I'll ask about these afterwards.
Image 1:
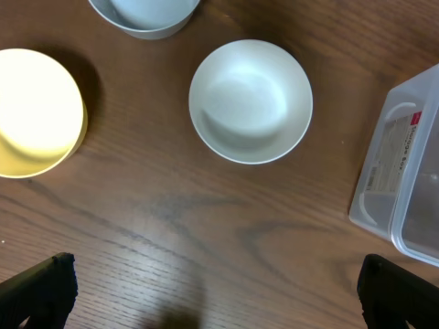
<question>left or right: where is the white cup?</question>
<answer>left</answer>
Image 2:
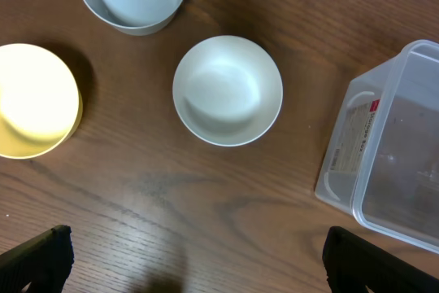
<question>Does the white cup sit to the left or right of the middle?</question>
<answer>left</answer>
